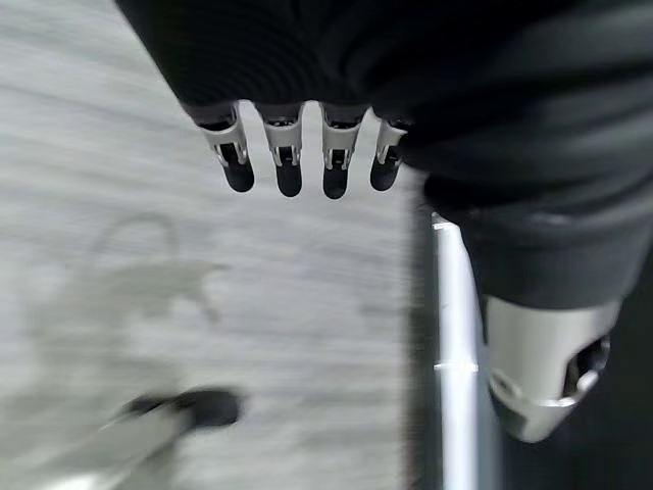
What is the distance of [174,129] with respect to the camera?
0.640m

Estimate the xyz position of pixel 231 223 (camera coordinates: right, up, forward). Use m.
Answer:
(-0.204, 0.077, 0.638)

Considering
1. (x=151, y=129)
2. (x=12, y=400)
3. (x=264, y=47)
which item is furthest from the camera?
(x=151, y=129)

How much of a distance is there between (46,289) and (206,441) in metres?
0.354

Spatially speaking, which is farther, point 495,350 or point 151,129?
point 151,129

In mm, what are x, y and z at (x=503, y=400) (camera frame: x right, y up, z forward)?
(52, -43, 98)

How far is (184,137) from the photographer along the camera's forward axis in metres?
0.644

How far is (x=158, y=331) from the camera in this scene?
1.797 ft

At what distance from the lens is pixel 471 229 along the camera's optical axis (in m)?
0.061

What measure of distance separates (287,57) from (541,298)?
68mm

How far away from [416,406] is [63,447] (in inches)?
24.67

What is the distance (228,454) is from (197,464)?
49mm

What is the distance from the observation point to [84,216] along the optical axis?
54.3cm

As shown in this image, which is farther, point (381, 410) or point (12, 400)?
point (381, 410)

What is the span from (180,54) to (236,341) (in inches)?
22.77

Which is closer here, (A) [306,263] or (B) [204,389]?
(B) [204,389]

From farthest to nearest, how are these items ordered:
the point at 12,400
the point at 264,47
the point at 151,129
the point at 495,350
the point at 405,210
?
the point at 405,210 → the point at 151,129 → the point at 12,400 → the point at 495,350 → the point at 264,47

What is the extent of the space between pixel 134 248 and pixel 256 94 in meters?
0.584

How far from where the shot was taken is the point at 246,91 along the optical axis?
79 mm

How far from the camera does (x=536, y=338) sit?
71 millimetres

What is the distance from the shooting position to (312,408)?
0.622 meters

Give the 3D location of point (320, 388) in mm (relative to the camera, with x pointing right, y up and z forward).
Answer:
(-24, -254, 636)

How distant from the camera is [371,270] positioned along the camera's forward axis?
0.746 meters
